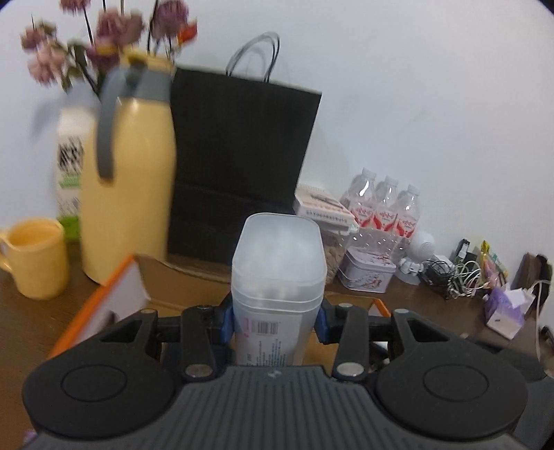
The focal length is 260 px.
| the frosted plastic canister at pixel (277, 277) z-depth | 10.6 centimetres |
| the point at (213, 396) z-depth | 4.9 centimetres |
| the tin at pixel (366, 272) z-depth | 47.3 centimetres |
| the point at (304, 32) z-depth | 41.6 centimetres |
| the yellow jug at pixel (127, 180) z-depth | 26.0 centimetres |
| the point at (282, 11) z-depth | 39.4 centimetres |
